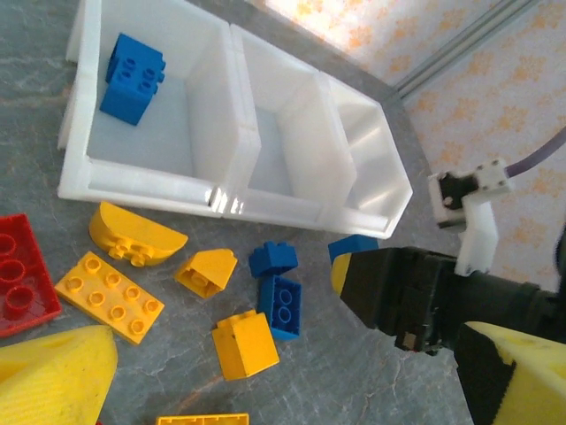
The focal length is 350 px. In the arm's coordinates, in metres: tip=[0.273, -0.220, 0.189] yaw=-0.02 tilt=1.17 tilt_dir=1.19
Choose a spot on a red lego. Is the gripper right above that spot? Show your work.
Red lego: at (30, 303)
Where the gripper would land: (97, 396)
Offset right in the image ≈ -0.053 m
Offset up in the image ≈ 0.041 m
Image right, in the arm's axes = (cos(yaw), sin(yaw)) = (cos(-0.02), sin(-0.02)) = (1.000, -0.020)
Image up, in the arm's axes = (-sin(yaw), cos(yaw)) = (0.020, 1.000)
Move = offset right * image right + offset up * image up = -0.053 * (1.000, -0.020) + 0.041 * (0.020, 1.000) = (-0.052, 0.042) m
New position = tip + move = (0.273, -0.220) + (-0.052, 0.042) = (0.221, -0.178) m
Distance to move = sqrt((-0.052)^2 + 0.042^2) = 0.067 m
Lined up (within 0.02 m)? 0.067 >= 0.02, so no
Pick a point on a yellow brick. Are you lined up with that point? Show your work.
Yellow brick: at (93, 287)
Where the gripper would land: (97, 396)
Offset right in the image ≈ -0.022 m
Offset up in the image ≈ 0.062 m
Image right, in the arm's axes = (cos(yaw), sin(yaw)) = (cos(-0.02), sin(-0.02)) = (1.000, -0.020)
Image up, in the arm's axes = (-sin(yaw), cos(yaw)) = (0.020, 1.000)
Move = offset right * image right + offset up * image up = -0.022 * (1.000, -0.020) + 0.062 * (0.020, 1.000) = (-0.021, 0.062) m
New position = tip + move = (0.273, -0.220) + (-0.021, 0.062) = (0.252, -0.158) m
Distance to move = sqrt((-0.021)^2 + 0.062^2) = 0.065 m
Lined up (within 0.02 m)? 0.065 >= 0.02, so no
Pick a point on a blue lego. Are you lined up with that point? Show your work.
Blue lego: at (279, 292)
Where the gripper would land: (97, 396)
Offset right in the image ≈ 0.120 m
Offset up in the image ≈ 0.087 m
Image right, in the arm's axes = (cos(yaw), sin(yaw)) = (cos(-0.02), sin(-0.02)) = (1.000, -0.020)
Image up, in the arm's axes = (-sin(yaw), cos(yaw)) = (0.020, 1.000)
Move = offset right * image right + offset up * image up = 0.120 * (1.000, -0.020) + 0.087 * (0.020, 1.000) = (0.122, 0.085) m
New position = tip + move = (0.273, -0.220) + (0.122, 0.085) = (0.395, -0.135) m
Distance to move = sqrt(0.122^2 + 0.085^2) = 0.149 m
Lined up (within 0.02 m)? 0.149 >= 0.02, so no
